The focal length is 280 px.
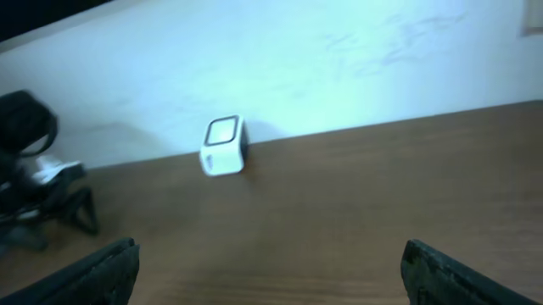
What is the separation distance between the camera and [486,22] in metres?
0.488

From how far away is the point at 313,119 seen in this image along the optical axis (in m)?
0.647

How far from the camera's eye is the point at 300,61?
588mm

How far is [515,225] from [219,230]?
1.285ft

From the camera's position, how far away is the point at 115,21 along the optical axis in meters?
0.617

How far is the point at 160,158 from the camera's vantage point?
0.774 m

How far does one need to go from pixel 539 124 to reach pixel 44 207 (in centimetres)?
78.0

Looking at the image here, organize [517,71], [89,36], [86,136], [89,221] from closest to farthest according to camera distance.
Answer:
1. [89,221]
2. [517,71]
3. [89,36]
4. [86,136]

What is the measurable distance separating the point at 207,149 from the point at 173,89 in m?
0.203

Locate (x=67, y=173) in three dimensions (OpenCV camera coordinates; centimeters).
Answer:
(-32.3, 3.5, 43.7)

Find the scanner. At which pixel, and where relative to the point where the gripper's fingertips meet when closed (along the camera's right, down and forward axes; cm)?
[222,146], offset (-9.6, -4.6, 48.0)

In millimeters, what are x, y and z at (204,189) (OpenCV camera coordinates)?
(-134, 78, 569)

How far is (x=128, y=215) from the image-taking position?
1.827 feet

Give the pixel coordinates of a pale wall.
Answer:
(340, 69)

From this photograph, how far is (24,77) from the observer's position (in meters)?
0.731

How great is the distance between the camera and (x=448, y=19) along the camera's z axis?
496mm

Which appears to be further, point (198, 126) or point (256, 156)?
point (198, 126)

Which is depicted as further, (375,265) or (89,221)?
(89,221)

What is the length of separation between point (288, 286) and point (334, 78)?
43.1 centimetres
